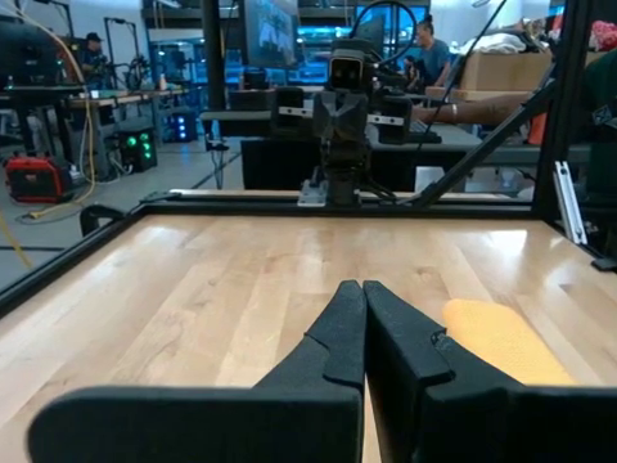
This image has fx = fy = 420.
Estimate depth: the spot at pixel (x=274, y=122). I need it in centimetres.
60 cm
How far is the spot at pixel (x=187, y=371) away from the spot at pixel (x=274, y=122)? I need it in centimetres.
37 cm
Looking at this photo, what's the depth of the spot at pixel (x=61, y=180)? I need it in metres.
3.49 m
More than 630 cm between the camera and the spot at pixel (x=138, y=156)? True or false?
False
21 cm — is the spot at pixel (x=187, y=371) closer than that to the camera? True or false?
False
